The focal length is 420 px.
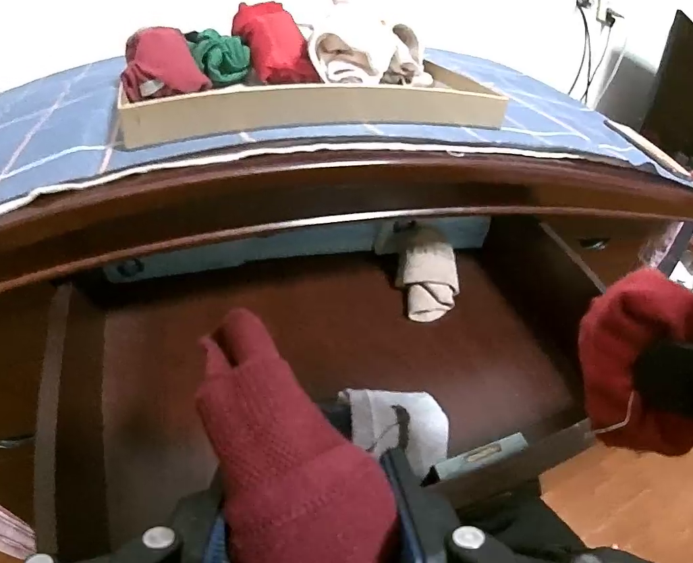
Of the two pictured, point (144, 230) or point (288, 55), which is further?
point (288, 55)

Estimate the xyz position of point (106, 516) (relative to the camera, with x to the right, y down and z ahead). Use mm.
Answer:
(-156, 146, 203)

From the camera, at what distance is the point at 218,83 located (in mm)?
341

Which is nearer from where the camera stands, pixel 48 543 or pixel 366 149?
pixel 48 543

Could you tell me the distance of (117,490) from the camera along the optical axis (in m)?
0.224

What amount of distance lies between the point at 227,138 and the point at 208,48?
0.490 ft

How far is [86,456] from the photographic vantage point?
0.207 meters

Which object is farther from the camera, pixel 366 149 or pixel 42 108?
pixel 42 108

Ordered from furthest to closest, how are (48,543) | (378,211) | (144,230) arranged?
(378,211)
(144,230)
(48,543)

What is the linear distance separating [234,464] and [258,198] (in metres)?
0.184

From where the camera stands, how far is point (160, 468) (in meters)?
0.246

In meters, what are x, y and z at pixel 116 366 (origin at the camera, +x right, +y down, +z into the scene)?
(-0.194, 0.066, 0.306)

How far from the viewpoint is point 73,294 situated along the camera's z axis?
0.829ft

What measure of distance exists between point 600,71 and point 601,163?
2.983 feet

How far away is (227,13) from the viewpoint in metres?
0.633

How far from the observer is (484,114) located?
0.330 meters

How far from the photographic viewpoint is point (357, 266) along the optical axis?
0.441m

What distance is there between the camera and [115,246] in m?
0.221

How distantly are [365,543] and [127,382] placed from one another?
11.30 inches

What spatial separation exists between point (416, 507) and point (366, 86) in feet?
0.883

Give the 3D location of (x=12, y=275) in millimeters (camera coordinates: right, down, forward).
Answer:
(-207, -15, 199)

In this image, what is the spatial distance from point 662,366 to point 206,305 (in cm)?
36.1

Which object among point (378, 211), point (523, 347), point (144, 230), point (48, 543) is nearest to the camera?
point (48, 543)
